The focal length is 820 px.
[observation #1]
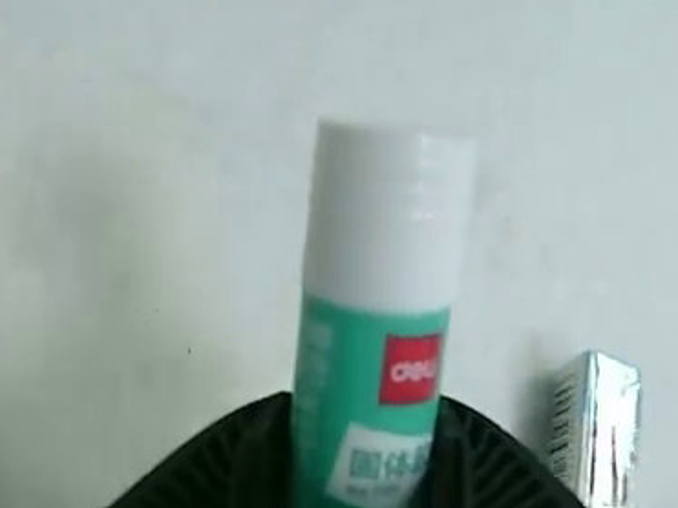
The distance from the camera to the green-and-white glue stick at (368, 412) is 4.5 inches.
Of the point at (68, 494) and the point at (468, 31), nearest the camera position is the point at (68, 494).
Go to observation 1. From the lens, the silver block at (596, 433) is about 7.0 inches away.
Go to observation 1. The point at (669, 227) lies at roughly 9.0 inches from the camera.
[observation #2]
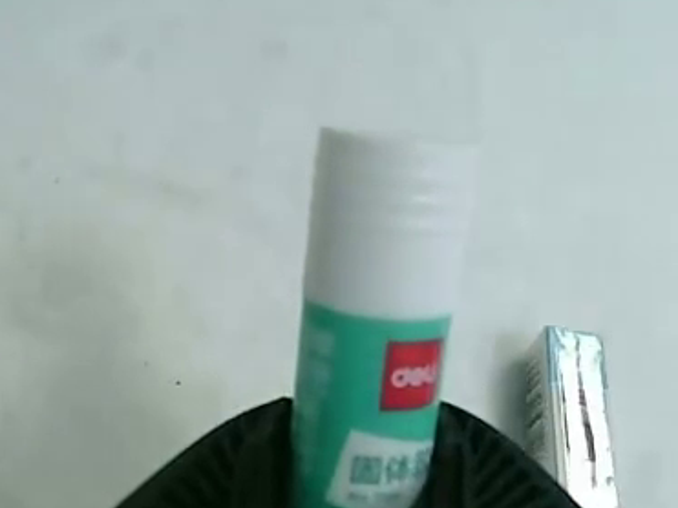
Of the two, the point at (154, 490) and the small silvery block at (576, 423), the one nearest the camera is the point at (154, 490).
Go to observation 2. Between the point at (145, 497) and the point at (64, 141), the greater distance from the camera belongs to the point at (64, 141).
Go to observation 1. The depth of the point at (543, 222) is 8.6 inches.
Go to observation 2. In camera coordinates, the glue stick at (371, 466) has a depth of 4.6 inches.
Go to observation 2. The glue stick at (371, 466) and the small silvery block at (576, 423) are 3.7 inches apart.
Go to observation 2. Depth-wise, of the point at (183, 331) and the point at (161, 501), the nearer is the point at (161, 501).
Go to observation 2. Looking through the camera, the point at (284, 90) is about 10.2 inches away.
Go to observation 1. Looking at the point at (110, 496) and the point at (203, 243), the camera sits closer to the point at (110, 496).
